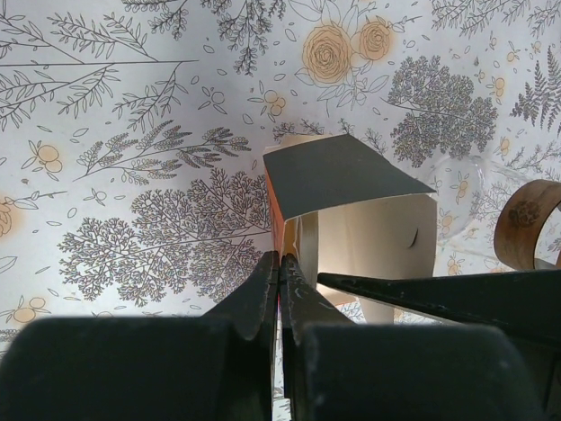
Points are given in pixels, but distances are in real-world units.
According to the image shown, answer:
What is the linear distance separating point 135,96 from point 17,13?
66mm

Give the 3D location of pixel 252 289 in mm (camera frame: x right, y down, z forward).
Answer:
(-8, 22, 99)

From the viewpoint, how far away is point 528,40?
12.36 inches

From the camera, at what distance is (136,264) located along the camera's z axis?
0.242 meters

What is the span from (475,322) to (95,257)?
220mm

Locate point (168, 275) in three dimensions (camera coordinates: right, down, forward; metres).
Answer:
(-0.081, 0.047, 0.252)

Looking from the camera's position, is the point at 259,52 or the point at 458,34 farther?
the point at 458,34

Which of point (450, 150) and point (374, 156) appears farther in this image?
point (450, 150)

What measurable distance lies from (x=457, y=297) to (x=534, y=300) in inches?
0.85

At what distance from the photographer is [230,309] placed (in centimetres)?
8.5

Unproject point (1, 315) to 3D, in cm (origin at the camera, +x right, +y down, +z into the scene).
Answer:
(-17.6, 6.6, 21.9)

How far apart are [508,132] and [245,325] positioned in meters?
0.365

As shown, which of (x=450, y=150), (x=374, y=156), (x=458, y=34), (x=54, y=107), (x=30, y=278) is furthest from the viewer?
(x=450, y=150)

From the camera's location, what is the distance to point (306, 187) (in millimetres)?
145

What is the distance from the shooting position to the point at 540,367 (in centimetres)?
11.1

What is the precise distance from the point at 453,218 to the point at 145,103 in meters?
0.294

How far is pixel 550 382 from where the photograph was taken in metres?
0.108

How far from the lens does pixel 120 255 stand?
236mm

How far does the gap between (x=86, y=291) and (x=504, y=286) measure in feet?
0.784

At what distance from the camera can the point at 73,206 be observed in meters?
0.217

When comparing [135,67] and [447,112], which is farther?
[447,112]

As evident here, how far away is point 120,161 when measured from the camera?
0.220 meters

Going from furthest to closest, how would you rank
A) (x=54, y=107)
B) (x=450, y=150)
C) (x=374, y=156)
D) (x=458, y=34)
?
(x=450, y=150)
(x=458, y=34)
(x=54, y=107)
(x=374, y=156)
